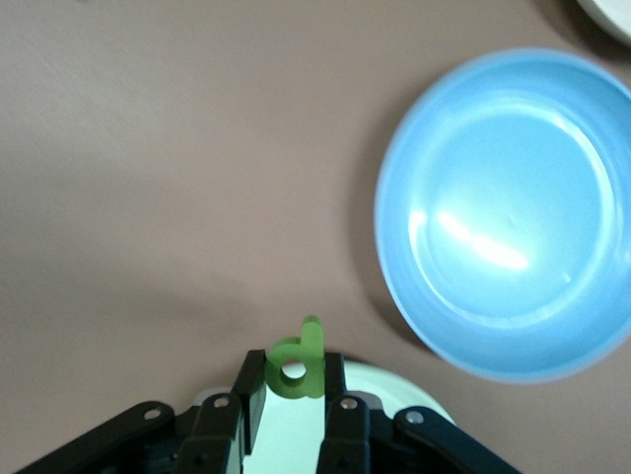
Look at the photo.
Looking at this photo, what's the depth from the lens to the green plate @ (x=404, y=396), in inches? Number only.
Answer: 9.2
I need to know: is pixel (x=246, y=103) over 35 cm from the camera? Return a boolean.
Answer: False
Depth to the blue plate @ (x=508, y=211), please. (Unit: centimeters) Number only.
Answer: 24.4
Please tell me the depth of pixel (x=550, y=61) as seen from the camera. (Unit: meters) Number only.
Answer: 0.218
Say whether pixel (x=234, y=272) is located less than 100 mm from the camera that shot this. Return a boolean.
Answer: False
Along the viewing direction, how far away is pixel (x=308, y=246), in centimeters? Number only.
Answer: 23.6
